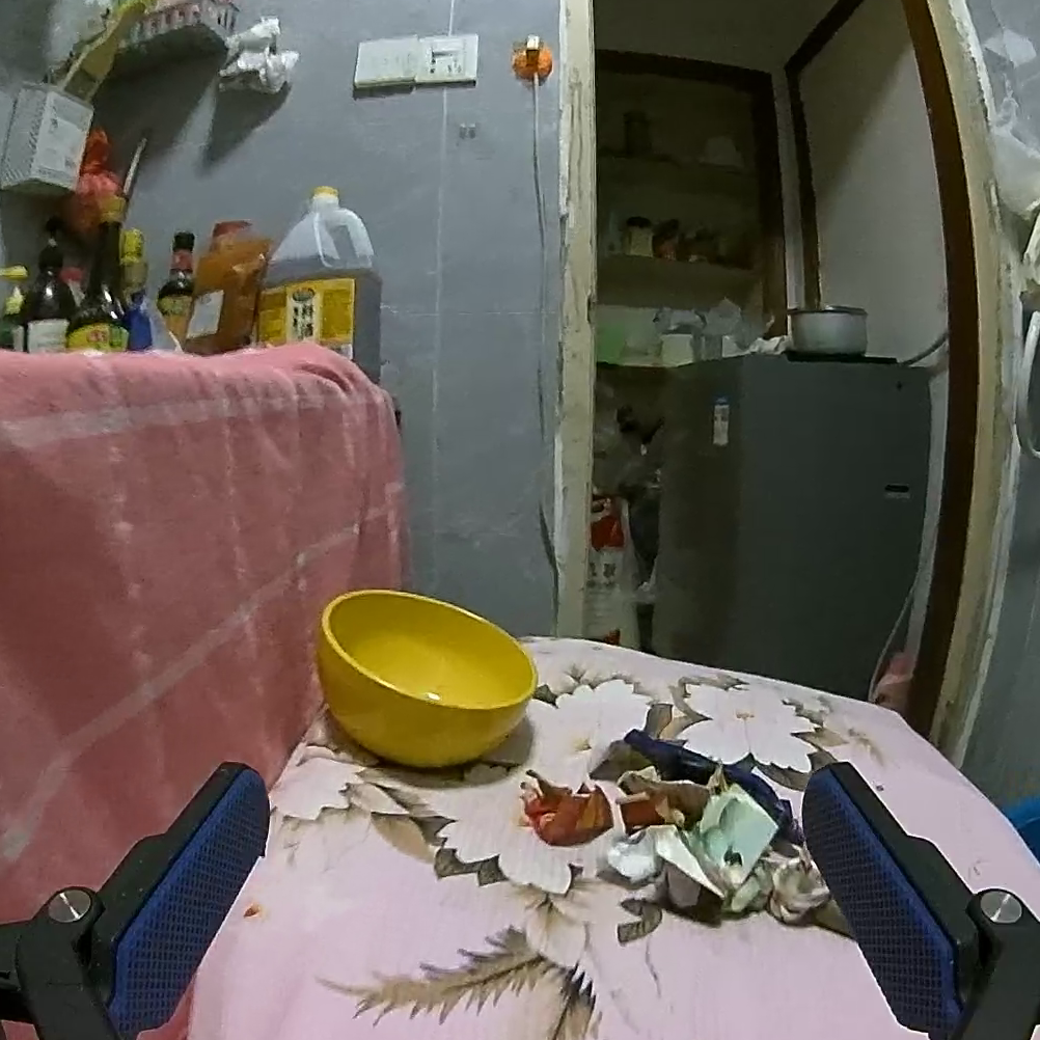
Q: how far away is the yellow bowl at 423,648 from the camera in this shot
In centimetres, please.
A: 45.2
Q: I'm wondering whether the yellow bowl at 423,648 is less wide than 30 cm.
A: Yes
